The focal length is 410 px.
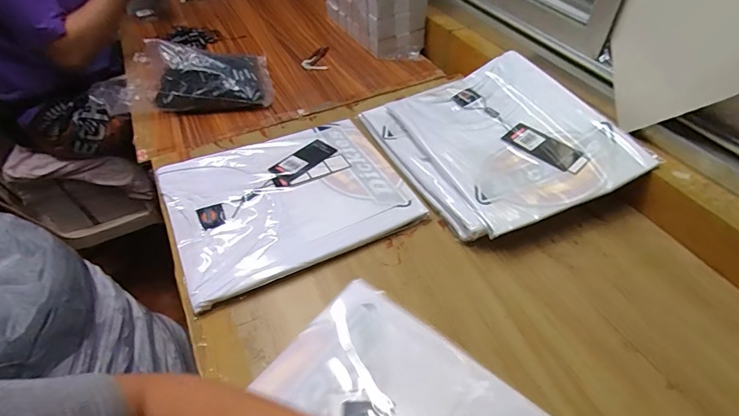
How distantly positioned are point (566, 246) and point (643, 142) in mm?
203

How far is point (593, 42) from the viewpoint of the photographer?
2.136 ft

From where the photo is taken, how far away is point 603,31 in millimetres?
632

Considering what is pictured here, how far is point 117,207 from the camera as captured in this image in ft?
3.96

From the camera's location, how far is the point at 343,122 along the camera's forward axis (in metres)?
0.73

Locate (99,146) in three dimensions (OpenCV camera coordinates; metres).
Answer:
(-0.690, -0.158, 1.050)

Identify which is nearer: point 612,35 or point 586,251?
point 586,251

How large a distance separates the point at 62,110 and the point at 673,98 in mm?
1213

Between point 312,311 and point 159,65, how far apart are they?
58.0cm

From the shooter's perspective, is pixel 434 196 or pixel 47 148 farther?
pixel 47 148

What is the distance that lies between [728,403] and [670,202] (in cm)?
24.7

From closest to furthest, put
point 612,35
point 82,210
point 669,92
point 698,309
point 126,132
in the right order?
point 698,309, point 669,92, point 612,35, point 126,132, point 82,210

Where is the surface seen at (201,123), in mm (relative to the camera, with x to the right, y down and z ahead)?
(-328, -165, 799)

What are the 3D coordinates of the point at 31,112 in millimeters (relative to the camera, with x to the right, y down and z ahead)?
(-823, -233, 998)

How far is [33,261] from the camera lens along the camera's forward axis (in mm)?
667

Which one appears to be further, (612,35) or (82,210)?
(82,210)

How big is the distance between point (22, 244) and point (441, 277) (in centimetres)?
68.1

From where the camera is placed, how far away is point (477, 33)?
0.86 meters

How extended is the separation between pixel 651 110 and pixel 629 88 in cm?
5.1

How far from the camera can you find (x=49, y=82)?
2.984 ft

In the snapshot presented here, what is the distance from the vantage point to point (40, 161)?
1054 mm

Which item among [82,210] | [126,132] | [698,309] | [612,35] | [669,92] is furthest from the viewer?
[82,210]

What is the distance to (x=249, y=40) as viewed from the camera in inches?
42.88
